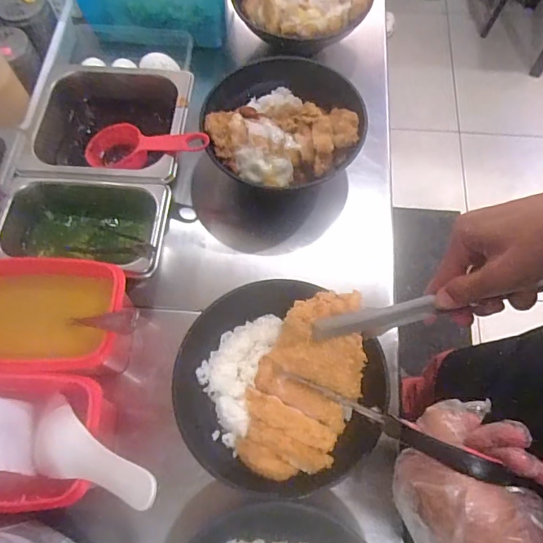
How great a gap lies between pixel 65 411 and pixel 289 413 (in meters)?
0.188

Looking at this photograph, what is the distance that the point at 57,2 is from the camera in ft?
2.012

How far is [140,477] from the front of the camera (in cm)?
29.1

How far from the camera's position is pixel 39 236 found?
19.79 inches

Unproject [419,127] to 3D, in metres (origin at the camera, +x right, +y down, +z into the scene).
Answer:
(0.502, -0.488, 1.549)

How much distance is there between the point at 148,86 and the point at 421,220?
1113 mm

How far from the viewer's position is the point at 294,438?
1.234 feet

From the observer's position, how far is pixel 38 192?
19.09 inches

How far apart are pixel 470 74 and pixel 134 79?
1.498m

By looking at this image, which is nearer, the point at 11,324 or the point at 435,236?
the point at 11,324

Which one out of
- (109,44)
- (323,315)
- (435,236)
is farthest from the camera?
(435,236)

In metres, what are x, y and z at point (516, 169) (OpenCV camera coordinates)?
(0.816, -0.338, 1.516)

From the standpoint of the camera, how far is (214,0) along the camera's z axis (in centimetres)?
58.7

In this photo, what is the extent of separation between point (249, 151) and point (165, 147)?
0.090 meters

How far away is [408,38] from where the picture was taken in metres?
1.684

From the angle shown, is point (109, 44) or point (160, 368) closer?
point (160, 368)

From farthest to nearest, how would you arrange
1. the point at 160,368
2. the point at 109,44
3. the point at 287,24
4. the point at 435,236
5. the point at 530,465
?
the point at 435,236 → the point at 109,44 → the point at 287,24 → the point at 160,368 → the point at 530,465

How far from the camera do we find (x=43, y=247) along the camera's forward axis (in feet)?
1.640

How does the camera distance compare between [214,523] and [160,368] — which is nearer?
[214,523]

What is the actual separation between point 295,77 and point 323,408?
37.8 cm

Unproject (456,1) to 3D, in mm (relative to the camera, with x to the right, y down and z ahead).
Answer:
(735, -1070, 1809)

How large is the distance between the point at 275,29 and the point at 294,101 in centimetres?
11.6

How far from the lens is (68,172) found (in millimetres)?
492
